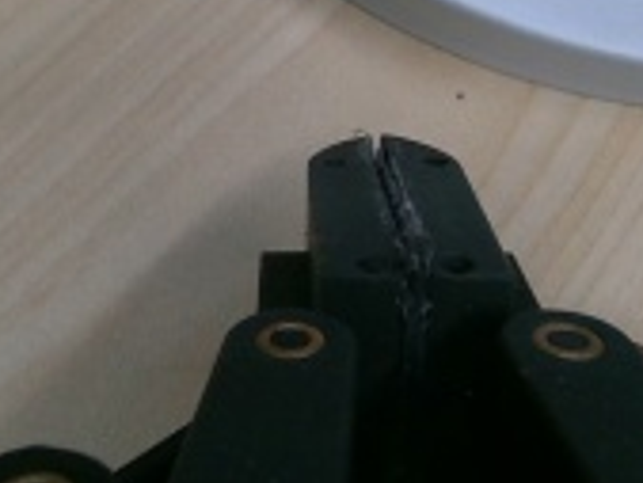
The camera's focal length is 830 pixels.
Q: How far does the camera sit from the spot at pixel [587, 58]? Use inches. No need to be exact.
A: 5 in
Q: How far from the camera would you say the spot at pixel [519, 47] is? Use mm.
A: 124 mm
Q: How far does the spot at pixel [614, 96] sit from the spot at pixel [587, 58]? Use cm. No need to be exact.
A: 1 cm
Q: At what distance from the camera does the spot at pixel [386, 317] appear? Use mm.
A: 79 mm
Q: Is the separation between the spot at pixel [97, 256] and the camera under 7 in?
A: yep
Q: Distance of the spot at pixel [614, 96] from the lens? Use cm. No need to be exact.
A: 13 cm
